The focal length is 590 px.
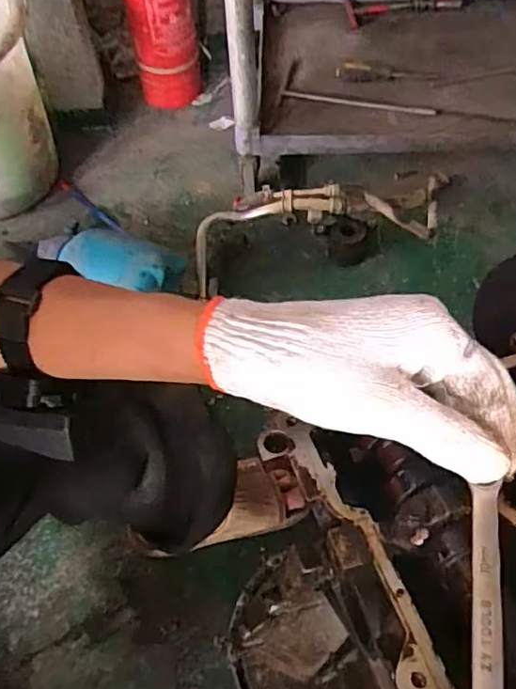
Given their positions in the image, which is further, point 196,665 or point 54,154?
point 54,154

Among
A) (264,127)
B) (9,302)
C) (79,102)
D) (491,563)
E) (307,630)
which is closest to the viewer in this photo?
(491,563)

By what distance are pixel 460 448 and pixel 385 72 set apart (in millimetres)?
993

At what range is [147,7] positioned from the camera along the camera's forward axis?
42.07 inches

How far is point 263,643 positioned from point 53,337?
0.354m

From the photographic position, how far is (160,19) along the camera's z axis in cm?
107.5

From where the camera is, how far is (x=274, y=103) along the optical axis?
1.074m

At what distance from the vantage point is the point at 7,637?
74.0 centimetres

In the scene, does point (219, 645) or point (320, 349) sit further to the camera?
point (219, 645)

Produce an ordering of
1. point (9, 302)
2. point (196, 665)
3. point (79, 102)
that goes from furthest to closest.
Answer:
1. point (79, 102)
2. point (196, 665)
3. point (9, 302)

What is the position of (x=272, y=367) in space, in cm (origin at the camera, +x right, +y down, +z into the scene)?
(0.6, 1.1, 25.5)

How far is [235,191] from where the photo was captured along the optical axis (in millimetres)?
1111

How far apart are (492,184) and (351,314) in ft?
3.180

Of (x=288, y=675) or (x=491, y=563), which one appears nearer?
(x=491, y=563)

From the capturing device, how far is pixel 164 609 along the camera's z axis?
751mm

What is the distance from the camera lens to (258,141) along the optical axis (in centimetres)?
101.7

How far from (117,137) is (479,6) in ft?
2.461

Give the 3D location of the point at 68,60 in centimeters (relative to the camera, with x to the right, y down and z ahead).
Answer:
(-34.5, -50.9, 110.4)

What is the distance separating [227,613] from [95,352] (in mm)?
545

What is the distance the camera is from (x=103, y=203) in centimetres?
111.5

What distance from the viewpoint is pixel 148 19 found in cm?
108.6

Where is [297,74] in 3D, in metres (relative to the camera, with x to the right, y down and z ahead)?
(0.070, -0.483, 1.100)

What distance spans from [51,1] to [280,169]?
1.550 feet
